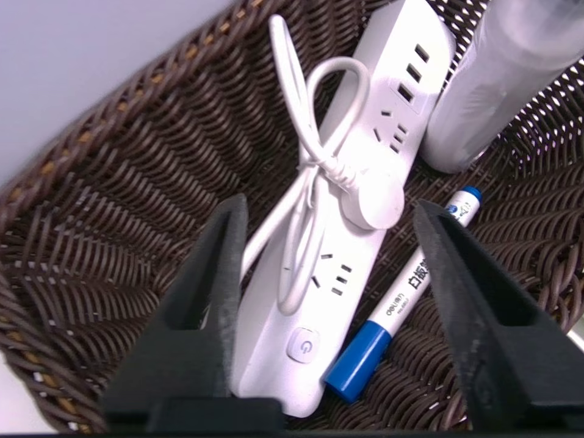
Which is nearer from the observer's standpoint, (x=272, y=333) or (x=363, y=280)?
(x=272, y=333)

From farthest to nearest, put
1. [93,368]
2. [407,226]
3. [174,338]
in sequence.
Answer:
[407,226] → [93,368] → [174,338]

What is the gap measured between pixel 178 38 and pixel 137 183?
0.073 m

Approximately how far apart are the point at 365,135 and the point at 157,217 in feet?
0.414

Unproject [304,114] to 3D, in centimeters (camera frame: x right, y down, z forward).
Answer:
(0.6, -4.6, 17.3)

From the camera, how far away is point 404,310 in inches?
8.30

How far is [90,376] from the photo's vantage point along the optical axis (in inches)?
6.00

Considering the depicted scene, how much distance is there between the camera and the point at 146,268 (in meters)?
0.243

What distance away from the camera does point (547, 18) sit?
12.9 centimetres

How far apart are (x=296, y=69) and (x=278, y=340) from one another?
0.405 feet

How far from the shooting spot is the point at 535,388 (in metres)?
0.071

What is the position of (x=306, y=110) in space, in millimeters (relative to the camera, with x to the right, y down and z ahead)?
(6, -48, 174)

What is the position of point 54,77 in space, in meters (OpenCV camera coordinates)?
(-0.093, -0.056, 0.156)

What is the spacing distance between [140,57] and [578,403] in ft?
0.623

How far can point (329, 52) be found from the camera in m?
0.246

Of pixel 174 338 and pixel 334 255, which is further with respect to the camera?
pixel 334 255

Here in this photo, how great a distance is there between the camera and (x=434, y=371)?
168mm

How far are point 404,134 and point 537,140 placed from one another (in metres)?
0.090

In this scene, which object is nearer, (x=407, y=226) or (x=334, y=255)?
(x=334, y=255)

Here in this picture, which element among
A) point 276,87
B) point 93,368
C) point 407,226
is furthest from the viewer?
point 407,226

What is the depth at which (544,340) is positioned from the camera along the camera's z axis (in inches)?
3.16

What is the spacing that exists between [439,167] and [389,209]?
7.5 centimetres

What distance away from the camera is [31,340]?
0.144 meters
